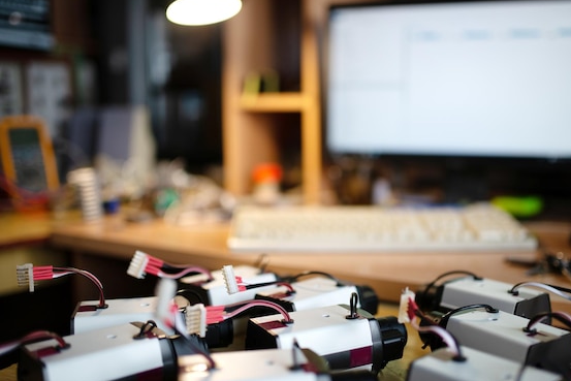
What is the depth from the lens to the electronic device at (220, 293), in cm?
66.5
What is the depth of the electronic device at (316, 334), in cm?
54.4
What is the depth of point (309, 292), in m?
0.659
